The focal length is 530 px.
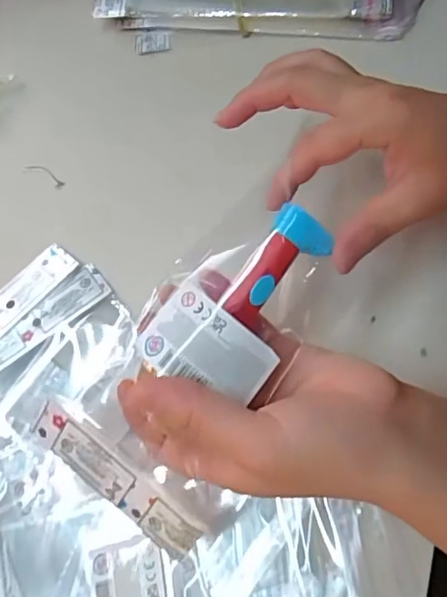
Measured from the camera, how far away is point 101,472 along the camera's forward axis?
0.283 meters

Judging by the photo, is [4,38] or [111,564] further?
[4,38]

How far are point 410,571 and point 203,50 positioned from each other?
0.386 m

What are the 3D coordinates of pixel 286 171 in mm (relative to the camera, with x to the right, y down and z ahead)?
(34, -69, 269)

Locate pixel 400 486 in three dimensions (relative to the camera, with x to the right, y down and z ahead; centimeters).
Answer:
(7.4, 7.4, 23.2)

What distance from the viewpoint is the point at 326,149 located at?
0.257m

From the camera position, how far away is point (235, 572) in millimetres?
315

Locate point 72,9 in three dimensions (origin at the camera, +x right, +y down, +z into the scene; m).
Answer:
(-0.134, -0.258, 0.434)

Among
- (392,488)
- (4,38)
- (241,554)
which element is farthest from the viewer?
(4,38)

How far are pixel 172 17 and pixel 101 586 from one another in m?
0.395

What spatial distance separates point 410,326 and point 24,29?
395mm

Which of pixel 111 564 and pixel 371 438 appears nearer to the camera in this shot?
pixel 371 438

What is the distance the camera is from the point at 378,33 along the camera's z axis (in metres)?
0.382

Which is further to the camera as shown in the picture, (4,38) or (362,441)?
(4,38)

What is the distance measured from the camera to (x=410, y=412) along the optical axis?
0.244 meters

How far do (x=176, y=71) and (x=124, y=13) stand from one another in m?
0.063

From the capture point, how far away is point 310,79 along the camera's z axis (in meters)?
0.264

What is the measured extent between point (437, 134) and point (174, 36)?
0.264 metres

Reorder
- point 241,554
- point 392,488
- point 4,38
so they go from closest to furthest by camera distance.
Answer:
point 392,488, point 241,554, point 4,38

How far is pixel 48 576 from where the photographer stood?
33.1cm

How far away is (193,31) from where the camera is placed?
412mm

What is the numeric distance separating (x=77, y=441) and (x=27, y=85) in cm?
29.9

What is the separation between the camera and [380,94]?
0.249 meters
